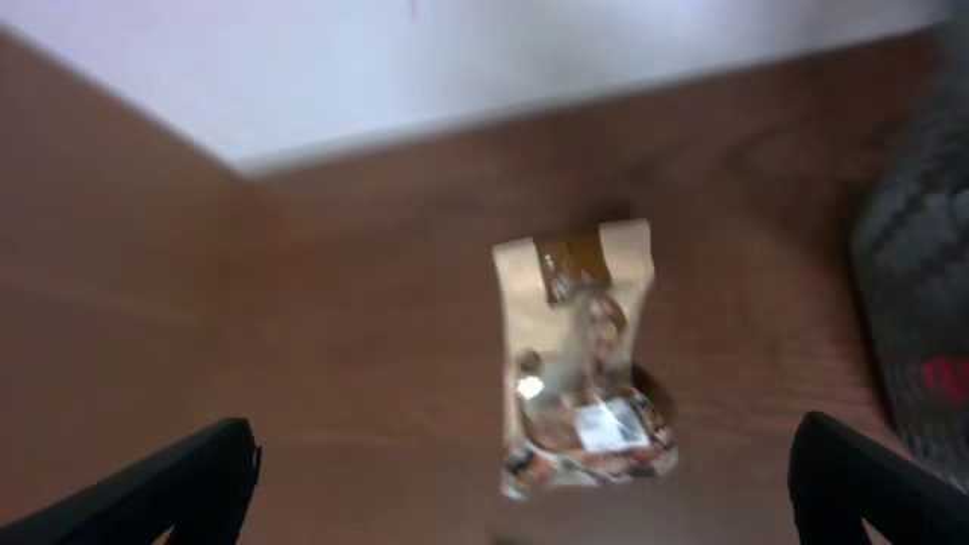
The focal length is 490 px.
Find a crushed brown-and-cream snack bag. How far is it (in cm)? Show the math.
Location: (586, 430)
Endpoints: (561, 240), (591, 485)
Span in pixels = √((591 - 561)² + (485 - 240)²) = 247 px
Real span ≈ 21.7 cm
Distance = focal length · real span / span in pixels = 490 · 21.7 / 247 = 43.0 cm
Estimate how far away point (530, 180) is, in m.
0.519
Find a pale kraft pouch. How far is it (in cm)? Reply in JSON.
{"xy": [539, 320], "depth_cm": 47.0}
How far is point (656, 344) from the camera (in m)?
0.434
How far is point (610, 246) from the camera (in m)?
0.423
